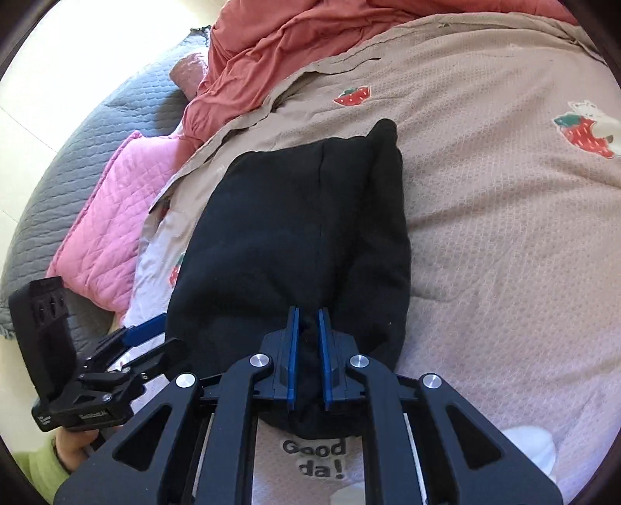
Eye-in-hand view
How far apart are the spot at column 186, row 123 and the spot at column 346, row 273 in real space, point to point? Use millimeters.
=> 802
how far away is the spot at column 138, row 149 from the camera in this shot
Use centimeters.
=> 66
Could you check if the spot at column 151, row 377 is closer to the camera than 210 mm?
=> yes
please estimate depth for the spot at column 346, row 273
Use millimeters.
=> 126
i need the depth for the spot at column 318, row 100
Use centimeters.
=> 32
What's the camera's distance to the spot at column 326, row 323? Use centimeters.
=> 10
